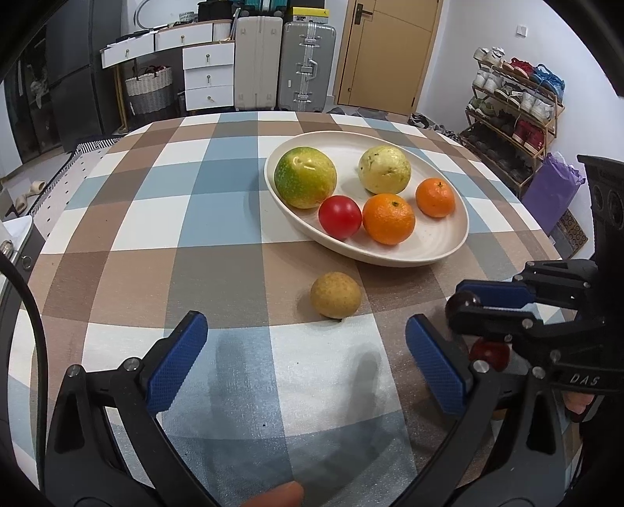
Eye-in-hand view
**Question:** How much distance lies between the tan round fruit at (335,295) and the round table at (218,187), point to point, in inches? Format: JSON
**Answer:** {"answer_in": 7}

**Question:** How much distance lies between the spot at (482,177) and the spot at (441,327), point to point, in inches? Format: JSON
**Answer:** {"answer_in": 15}

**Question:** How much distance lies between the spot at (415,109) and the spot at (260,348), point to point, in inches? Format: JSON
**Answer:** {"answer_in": 121}

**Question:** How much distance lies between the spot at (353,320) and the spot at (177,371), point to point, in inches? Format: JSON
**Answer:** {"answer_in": 5}

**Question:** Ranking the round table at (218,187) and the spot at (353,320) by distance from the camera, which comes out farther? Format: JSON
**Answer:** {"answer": "round table at (218,187)"}

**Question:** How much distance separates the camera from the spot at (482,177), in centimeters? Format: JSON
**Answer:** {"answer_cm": 38}

